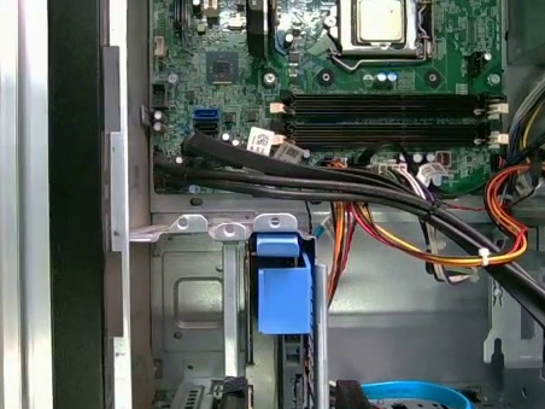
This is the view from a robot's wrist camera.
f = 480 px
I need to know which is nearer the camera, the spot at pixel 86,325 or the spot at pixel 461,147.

The spot at pixel 86,325.

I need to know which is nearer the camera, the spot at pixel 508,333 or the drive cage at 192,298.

The spot at pixel 508,333.

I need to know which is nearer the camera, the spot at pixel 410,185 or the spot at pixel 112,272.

The spot at pixel 112,272.

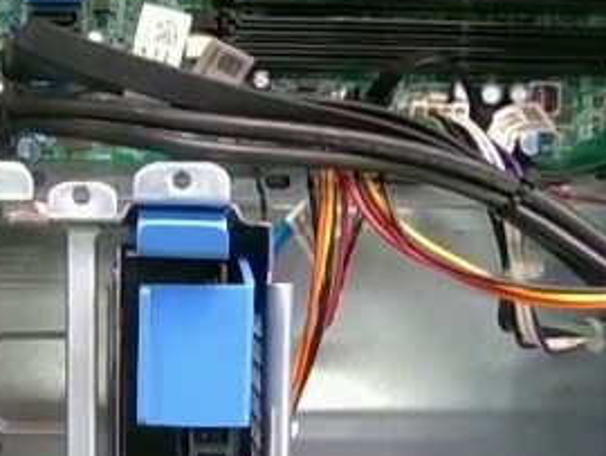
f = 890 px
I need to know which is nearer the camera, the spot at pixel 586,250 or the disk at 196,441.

The disk at 196,441.

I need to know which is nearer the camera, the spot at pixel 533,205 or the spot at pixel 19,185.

The spot at pixel 19,185.

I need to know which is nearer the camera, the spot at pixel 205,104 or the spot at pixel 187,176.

The spot at pixel 187,176.

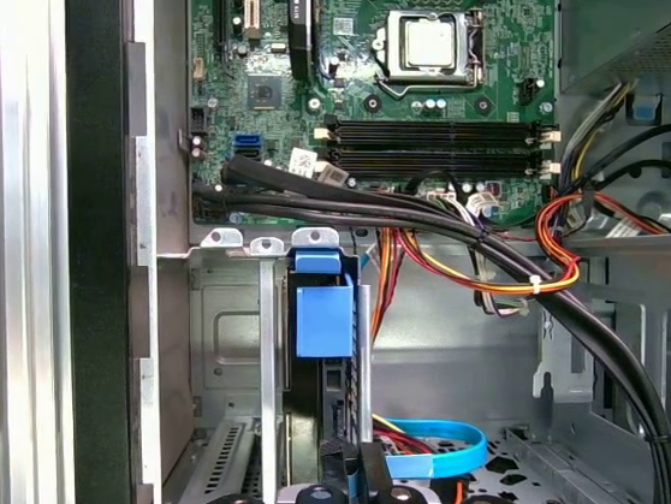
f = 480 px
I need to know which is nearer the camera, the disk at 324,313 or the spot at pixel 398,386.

The disk at 324,313.

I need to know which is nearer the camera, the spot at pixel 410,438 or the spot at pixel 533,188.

The spot at pixel 410,438.

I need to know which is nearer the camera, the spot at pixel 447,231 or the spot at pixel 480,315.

The spot at pixel 447,231.

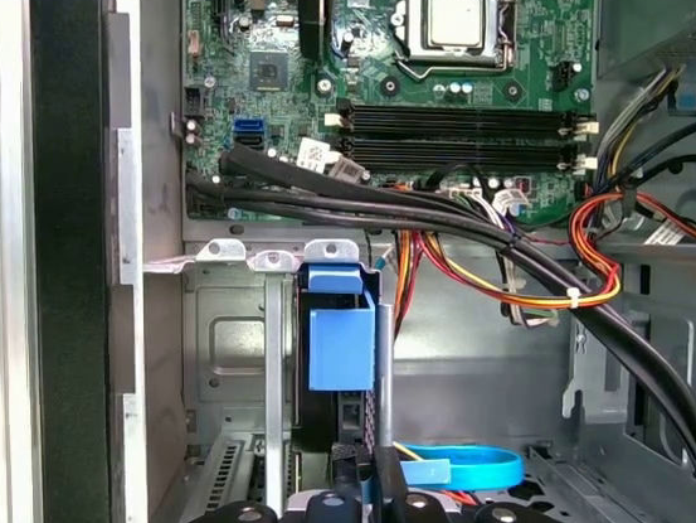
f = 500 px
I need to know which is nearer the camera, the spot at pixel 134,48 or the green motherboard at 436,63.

The spot at pixel 134,48.

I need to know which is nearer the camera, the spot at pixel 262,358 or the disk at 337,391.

The disk at 337,391.

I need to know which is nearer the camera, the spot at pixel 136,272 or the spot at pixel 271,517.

The spot at pixel 271,517.

